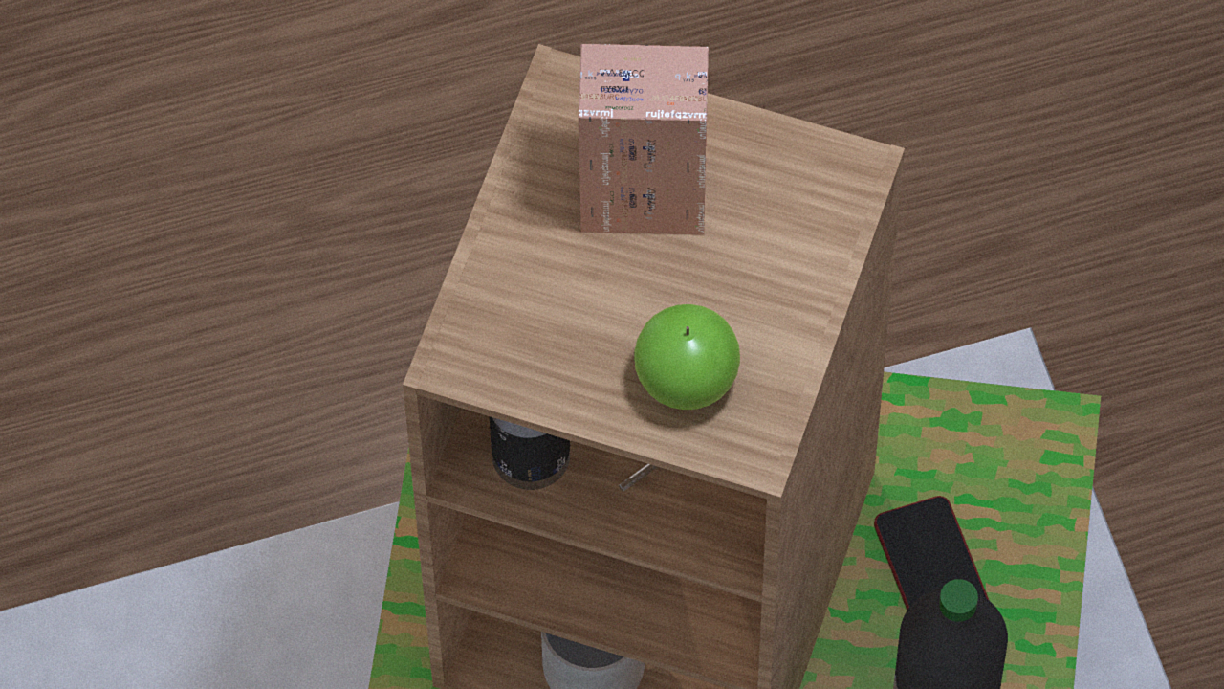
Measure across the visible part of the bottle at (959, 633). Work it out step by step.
Physical size: about 8.7 cm
Opposite edges: (899, 633), (1007, 633)
Size in pixels = 1007 - 899 = 108 px
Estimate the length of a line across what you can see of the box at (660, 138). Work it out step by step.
Physical size: about 9.4 cm
Opposite edges: (579, 137), (706, 140)
Size in pixels = sqrt((706 - 579)^2 + (140 - 137)^2) = 127 px
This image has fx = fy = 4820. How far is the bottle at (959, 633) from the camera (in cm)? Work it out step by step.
Distance = focal length * physical size / size in pixels = 4820 * 8.7 / 108 = 388.3 cm
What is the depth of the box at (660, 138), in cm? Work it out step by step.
Distance = focal length * physical size / size in pixels = 4820 * 9.4 / 127 = 356.8 cm
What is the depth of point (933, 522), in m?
4.202
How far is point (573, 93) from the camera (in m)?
3.756
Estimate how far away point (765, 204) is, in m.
3.709
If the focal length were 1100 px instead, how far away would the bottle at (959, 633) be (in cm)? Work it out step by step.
Distance = focal length * physical size / size in pixels = 1100 * 8.7 / 108 = 88.6 cm
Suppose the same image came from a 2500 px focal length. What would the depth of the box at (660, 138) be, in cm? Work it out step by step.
Distance = focal length * physical size / size in pixels = 2500 * 9.4 / 127 = 185.0 cm
